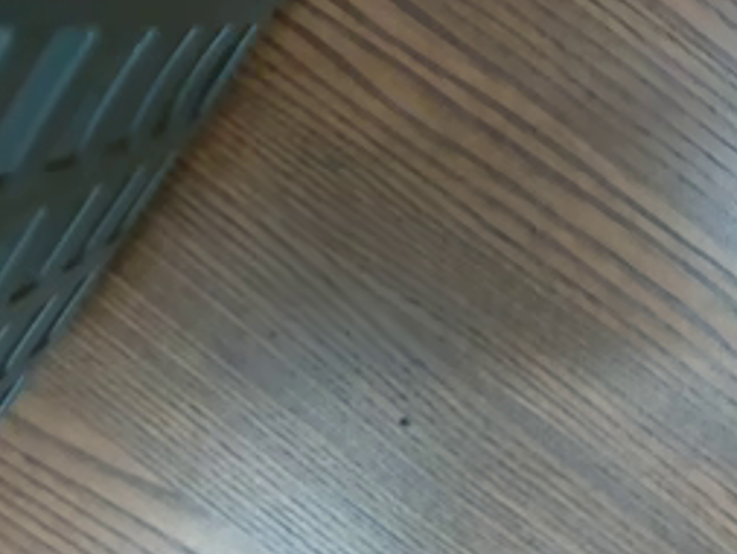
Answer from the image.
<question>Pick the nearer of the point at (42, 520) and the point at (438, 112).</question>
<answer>the point at (438, 112)</answer>
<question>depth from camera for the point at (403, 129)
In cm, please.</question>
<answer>26.7 cm</answer>
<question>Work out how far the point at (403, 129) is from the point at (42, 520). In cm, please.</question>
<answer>17.8 cm</answer>
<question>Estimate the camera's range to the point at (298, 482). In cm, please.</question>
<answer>29.6 cm</answer>
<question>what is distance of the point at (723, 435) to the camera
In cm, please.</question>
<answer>26.2 cm</answer>
